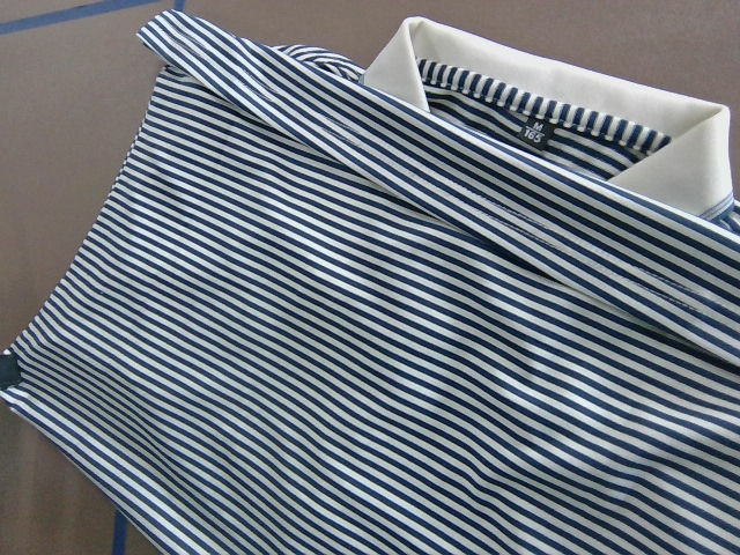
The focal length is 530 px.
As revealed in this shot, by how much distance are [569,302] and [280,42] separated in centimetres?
23.0

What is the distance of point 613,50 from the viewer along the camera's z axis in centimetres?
26.1

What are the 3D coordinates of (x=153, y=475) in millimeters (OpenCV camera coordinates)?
(-127, 117, 311)

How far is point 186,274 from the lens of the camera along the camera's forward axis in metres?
0.317

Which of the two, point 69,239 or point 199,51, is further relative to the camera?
point 69,239

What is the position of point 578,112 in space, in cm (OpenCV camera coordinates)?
(9.8, -7.7, 25.2)

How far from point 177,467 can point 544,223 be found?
0.788 feet

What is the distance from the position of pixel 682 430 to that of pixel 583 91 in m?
0.157

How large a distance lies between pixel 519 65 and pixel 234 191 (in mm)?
169

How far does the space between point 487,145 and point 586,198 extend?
0.052 meters

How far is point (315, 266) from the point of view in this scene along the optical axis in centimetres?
28.3

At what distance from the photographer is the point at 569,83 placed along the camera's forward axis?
253mm

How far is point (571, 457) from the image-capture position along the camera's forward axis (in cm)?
23.4

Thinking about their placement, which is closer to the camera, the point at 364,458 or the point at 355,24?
the point at 364,458

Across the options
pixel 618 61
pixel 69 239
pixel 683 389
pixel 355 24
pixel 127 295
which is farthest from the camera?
pixel 69 239

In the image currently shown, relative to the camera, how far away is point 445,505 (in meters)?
0.254

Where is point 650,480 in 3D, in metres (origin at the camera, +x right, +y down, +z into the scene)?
(0.118, 0.087, 0.227)

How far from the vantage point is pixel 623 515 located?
0.752 ft

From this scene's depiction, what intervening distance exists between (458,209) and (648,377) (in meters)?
0.112

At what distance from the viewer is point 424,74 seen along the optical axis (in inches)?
10.98

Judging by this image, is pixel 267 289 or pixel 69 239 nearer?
pixel 267 289

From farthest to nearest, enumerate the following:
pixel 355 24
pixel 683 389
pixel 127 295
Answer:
1. pixel 127 295
2. pixel 355 24
3. pixel 683 389

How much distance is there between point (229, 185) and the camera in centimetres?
31.2
